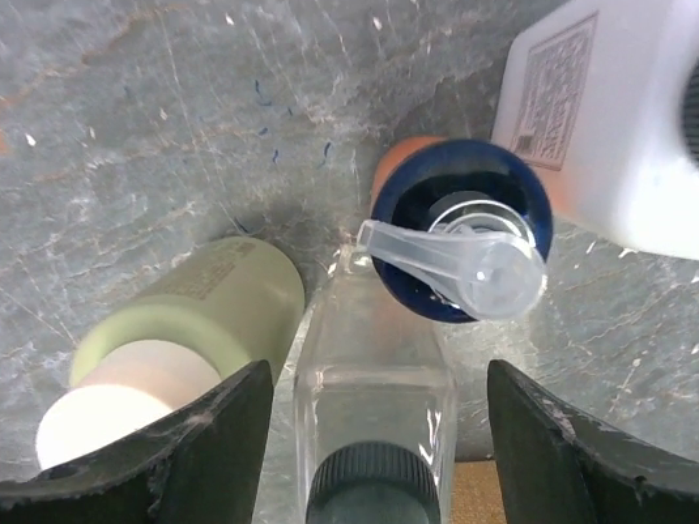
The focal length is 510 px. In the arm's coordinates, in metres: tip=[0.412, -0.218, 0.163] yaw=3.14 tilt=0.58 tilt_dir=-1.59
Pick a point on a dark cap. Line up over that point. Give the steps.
Dark cap: at (375, 448)
Where the gripper would land: (377, 369)
Gap right in the image ≈ -0.001 m
Gap up in the image ≈ -0.011 m
Image right, in the arm's axes = (cos(yaw), sin(yaw)) = (cos(3.14), sin(3.14)) = (-1.000, 0.002)
Image up, in the arm's axes = (-sin(yaw), cos(yaw)) = (-0.002, -1.000)
Move = gap right × image right + gap up × image up = -0.001 × (-1.000, 0.002) + (-0.011) × (-0.002, -1.000) = (0.001, 0.011) m
New position = tip + move = (0.412, -0.218) + (0.001, 0.011) = (0.413, -0.207) m
Distance to move = √(0.001² + 0.011²) = 0.011 m
Lined up before the move (within 0.02 m)? 0.011 < 0.02, so yes
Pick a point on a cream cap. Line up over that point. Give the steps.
Cream cap: at (119, 404)
Where the gripper would land: (377, 369)
Gap right in the image ≈ -0.073 m
Gap up in the image ≈ -0.006 m
Image right, in the arm's axes = (cos(yaw), sin(yaw)) = (cos(3.14), sin(3.14)) = (-1.000, 0.002)
Image up, in the arm's axes = (-sin(yaw), cos(yaw)) = (-0.002, -1.000)
Move = gap right × image right + gap up × image up = -0.073 × (-1.000, 0.002) + (-0.006) × (-0.002, -1.000) = (0.073, 0.006) m
New position = tip + move = (0.412, -0.218) + (0.073, 0.006) = (0.485, -0.212) m
Distance to move = √(0.073² + 0.006²) = 0.073 m
Lined up before the move (within 0.02 m)? 0.073 ≥ 0.02, so no
